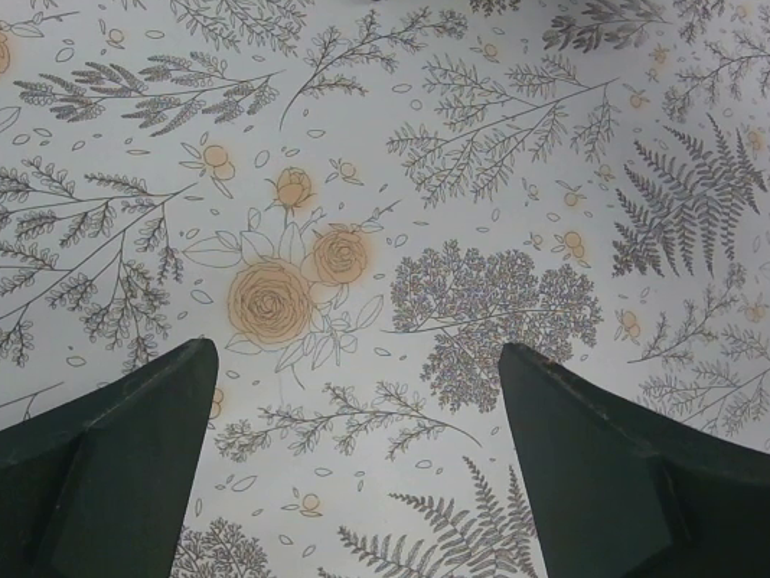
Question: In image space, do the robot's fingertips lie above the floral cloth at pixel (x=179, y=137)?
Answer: No.

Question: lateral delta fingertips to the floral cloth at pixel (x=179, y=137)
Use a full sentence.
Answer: With respect to the gripper tips, the lateral displacement of the floral cloth at pixel (x=179, y=137) is 8.2 centimetres left.

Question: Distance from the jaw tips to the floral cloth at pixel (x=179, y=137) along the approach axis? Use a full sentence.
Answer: Ignoring sideways offset, the floral cloth at pixel (x=179, y=137) is ahead of the fingertips along the gripper's axis by 13.2 centimetres.

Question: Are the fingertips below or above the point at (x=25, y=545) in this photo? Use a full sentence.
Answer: In the photo, the fingertips are above the point at (x=25, y=545).

